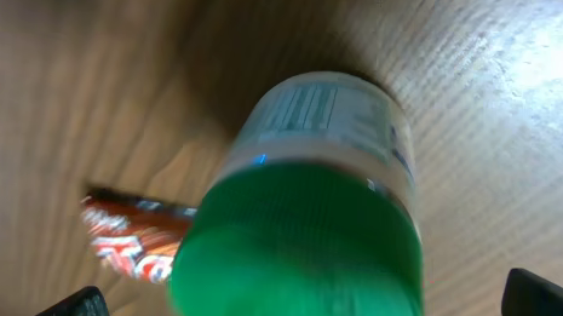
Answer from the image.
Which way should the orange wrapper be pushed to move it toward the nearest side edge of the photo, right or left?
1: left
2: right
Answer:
1
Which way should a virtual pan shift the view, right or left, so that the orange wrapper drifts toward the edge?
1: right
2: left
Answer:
1
